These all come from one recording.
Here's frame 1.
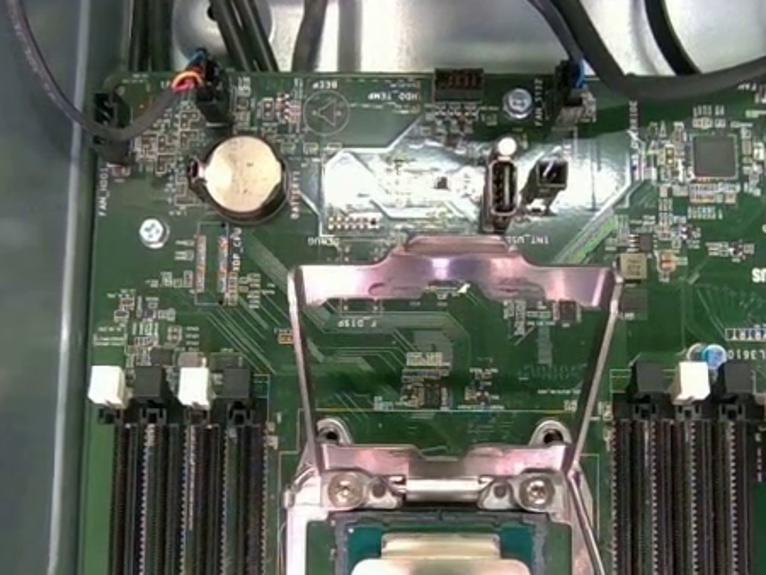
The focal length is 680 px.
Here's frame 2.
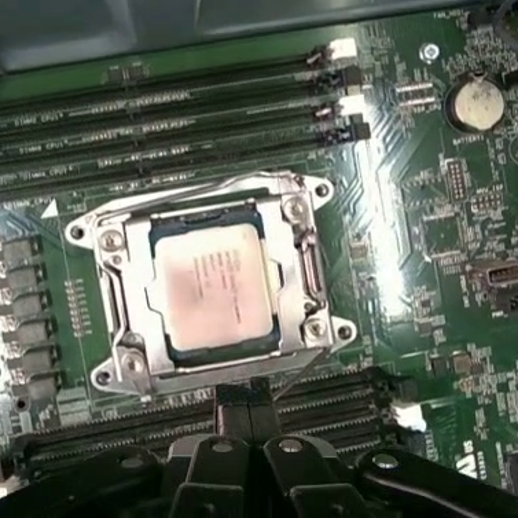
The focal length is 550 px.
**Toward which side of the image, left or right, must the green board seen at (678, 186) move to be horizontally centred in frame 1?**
Left

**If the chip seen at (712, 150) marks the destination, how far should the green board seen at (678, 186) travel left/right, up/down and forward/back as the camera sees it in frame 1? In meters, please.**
Right by 0.009 meters, then up by 0.010 meters, then forward by 0.000 meters

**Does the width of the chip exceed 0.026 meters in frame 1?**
No

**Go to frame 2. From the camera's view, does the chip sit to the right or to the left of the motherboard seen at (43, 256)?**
Right

